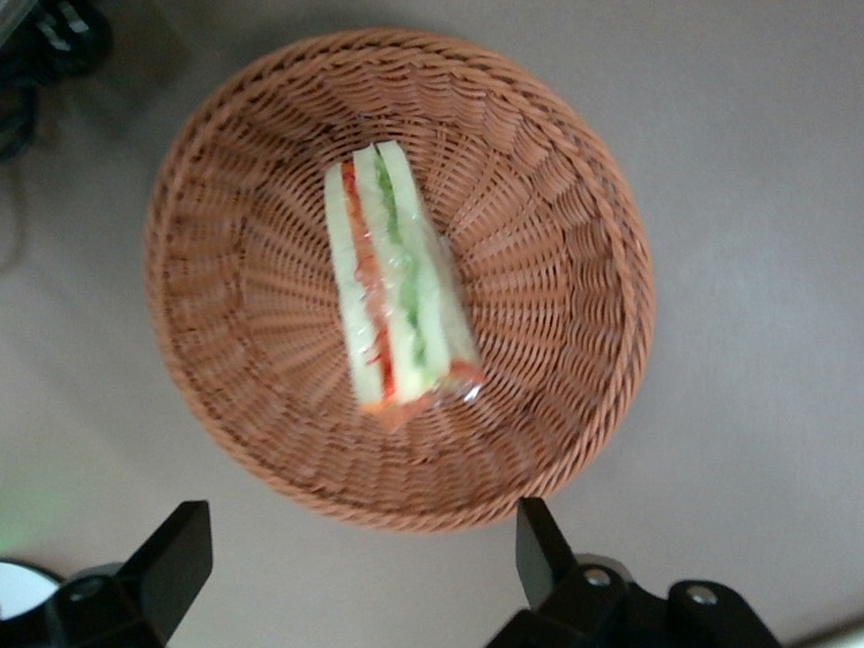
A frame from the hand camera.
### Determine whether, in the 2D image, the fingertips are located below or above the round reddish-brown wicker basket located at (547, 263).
In the 2D image, the fingertips are below the round reddish-brown wicker basket located at (547, 263).

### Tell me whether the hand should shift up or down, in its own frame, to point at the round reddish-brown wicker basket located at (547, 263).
It's up.

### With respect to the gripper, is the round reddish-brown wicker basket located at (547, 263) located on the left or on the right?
Confirmed: right.

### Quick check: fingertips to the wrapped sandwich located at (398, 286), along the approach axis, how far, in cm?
8.4 centimetres.

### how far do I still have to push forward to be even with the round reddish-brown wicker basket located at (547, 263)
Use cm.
16.4 centimetres from the fingertips.

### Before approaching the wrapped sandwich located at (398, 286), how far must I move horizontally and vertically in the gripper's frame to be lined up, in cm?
Go 0.4 centimetres left and 5.9 centimetres up.

